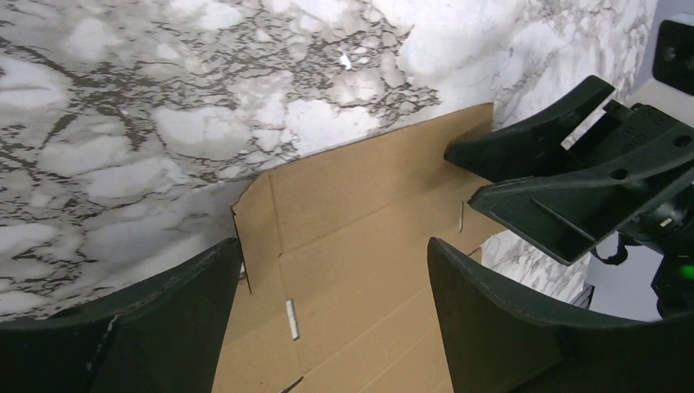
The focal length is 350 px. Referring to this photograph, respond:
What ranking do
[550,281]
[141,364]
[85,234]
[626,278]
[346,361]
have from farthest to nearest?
[626,278] > [550,281] > [346,361] > [85,234] > [141,364]

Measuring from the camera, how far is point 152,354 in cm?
8.2

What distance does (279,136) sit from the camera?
6.87 inches

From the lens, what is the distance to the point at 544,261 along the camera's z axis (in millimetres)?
506

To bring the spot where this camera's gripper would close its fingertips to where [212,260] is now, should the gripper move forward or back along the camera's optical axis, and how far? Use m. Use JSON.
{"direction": "back", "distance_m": 0.032}

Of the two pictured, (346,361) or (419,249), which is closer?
(346,361)

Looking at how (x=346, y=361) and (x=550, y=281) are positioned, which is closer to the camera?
(x=346, y=361)

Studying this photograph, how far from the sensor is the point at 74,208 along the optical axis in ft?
0.416

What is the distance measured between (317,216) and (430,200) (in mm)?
108

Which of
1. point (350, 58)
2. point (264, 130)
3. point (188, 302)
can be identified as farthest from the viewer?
point (350, 58)

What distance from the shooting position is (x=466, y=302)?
3.97 inches

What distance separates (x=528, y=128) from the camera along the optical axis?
0.852 ft

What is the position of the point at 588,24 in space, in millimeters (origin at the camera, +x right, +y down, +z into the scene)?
(269, -198, 396)

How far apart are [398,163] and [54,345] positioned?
205 mm

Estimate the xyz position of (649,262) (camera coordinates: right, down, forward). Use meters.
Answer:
(0.556, 0.115, 0.652)

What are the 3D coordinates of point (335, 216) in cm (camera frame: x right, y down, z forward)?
(-0.9, 0.9, 21.1)

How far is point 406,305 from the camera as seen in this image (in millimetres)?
287

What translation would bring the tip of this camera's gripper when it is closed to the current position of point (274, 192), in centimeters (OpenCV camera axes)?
(-3.1, -2.3, 3.1)

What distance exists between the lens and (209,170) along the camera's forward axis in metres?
0.156

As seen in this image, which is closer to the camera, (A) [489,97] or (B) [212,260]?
(B) [212,260]

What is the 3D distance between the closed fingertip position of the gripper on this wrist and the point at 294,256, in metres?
0.056

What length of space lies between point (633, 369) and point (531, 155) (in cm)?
25.3

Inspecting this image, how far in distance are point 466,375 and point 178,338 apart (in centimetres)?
8.2

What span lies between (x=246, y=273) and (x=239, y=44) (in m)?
0.108

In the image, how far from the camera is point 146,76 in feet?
0.430

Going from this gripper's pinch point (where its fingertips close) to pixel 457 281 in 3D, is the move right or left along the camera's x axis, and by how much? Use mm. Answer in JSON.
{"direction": "right", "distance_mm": 41}

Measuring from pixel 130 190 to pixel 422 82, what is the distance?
0.181m
